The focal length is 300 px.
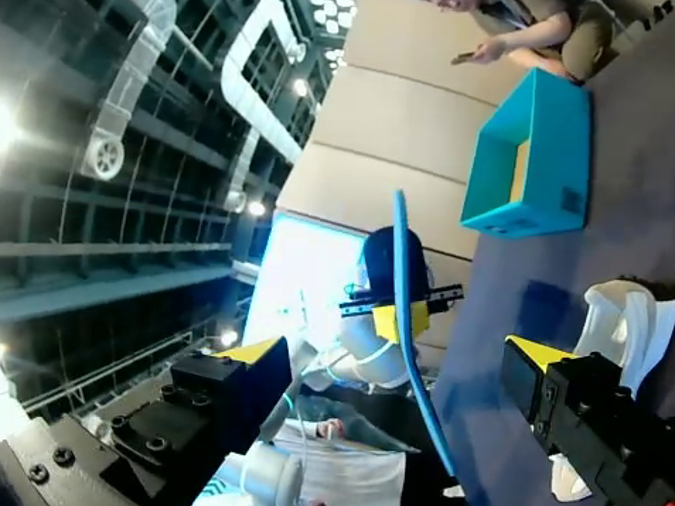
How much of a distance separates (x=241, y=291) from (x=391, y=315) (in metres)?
7.74

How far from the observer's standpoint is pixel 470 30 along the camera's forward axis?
1857 millimetres

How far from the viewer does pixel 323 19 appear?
4.86 m

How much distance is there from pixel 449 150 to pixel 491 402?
2.10 metres

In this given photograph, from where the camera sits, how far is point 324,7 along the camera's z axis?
4571 millimetres

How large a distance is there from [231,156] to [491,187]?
20.826 feet

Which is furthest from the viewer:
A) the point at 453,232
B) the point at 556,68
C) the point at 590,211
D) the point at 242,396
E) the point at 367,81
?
the point at 367,81

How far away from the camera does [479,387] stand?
0.64 meters

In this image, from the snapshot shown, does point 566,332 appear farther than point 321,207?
No

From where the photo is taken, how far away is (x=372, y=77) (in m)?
2.24

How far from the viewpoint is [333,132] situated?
2.31 metres

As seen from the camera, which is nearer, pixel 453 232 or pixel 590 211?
pixel 590 211

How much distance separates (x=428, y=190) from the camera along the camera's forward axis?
86.08 inches

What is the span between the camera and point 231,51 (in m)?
4.08

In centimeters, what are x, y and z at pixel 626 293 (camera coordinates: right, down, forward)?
(27.8, 4.8, 18.9)

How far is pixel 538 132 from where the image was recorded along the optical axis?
0.39m

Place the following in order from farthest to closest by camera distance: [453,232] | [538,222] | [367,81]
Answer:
[367,81]
[453,232]
[538,222]

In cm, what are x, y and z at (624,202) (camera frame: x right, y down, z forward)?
(41.6, -6.8, 28.1)

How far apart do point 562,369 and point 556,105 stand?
55.6cm

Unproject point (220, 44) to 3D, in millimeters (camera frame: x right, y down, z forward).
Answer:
(-2348, -3621, 4130)

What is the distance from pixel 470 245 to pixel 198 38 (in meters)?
5.16

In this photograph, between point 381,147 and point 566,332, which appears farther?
point 381,147

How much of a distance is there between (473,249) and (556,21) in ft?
5.45
